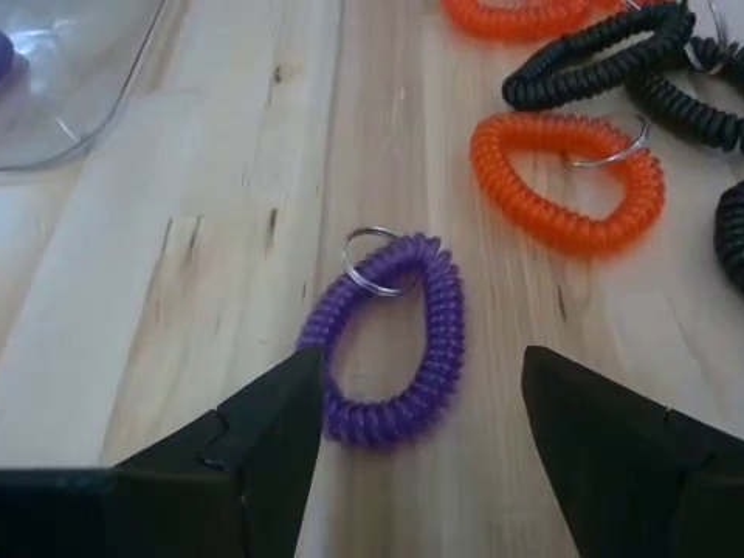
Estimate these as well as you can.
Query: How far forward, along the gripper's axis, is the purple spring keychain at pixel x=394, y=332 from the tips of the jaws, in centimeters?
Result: 2.9 centimeters
